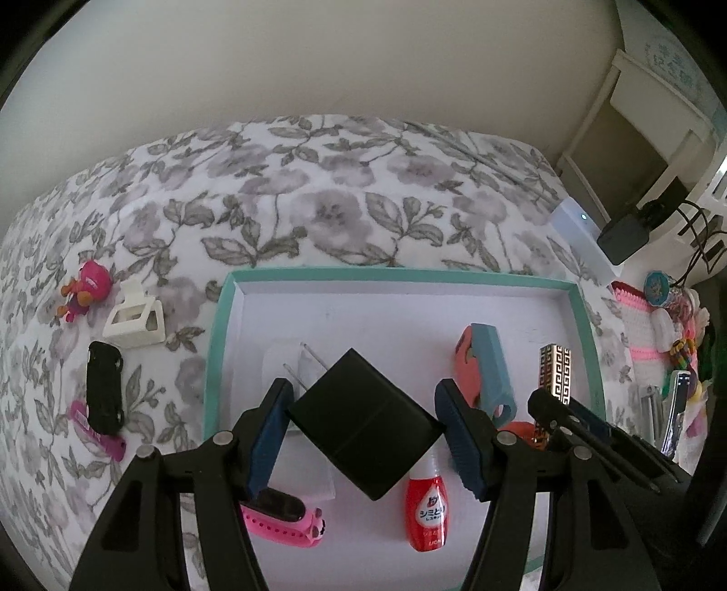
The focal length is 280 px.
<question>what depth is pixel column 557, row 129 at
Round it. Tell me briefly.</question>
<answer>Somewhere near 34 cm.</answer>
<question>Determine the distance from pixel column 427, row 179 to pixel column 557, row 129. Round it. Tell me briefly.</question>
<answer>Around 36 cm.</answer>
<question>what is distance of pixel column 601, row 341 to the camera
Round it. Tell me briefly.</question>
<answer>Its depth is about 21 cm.</answer>
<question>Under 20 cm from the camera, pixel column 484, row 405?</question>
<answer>yes</answer>
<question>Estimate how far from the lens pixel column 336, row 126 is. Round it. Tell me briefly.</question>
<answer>It's about 30 cm away.</answer>
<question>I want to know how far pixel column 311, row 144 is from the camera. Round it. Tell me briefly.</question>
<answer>About 28 cm from the camera.</answer>
